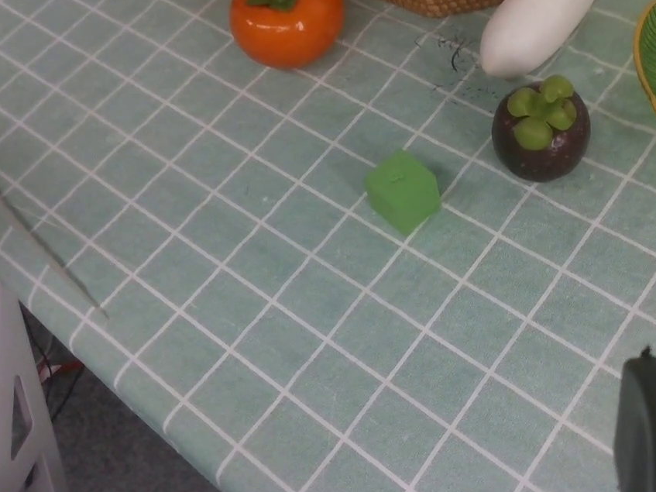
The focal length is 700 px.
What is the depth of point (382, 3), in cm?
57.8
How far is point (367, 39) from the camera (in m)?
0.56
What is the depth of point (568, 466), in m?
0.38
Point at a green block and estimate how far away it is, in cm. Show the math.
Position in the image: (400, 184)
Endpoints: (378, 164), (427, 217)
Size in pixels = √((427 − 378)² + (217 − 164)²) = 72 px
Actual size ≈ 4.6 cm
Distance = focal length × actual size ÷ size in pixels = 700 × 4.6 ÷ 72 = 44.7 cm
